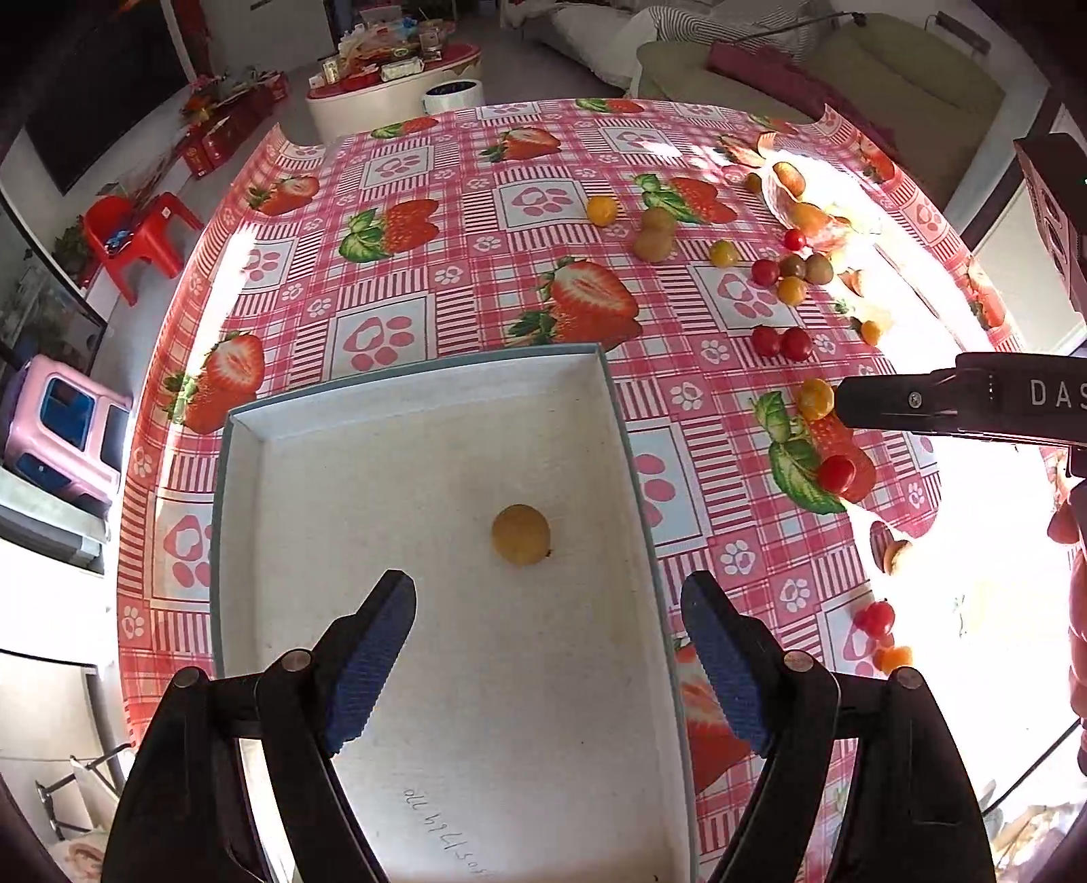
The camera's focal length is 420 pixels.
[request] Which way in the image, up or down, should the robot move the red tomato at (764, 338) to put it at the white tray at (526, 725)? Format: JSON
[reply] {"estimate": "down"}
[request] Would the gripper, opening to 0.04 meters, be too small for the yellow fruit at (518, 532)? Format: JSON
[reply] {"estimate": false}
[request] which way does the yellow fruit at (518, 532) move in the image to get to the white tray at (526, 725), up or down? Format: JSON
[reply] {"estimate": "down"}
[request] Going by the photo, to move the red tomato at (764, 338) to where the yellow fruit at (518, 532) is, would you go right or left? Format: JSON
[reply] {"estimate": "left"}
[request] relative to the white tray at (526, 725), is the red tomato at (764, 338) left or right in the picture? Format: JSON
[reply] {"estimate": "right"}
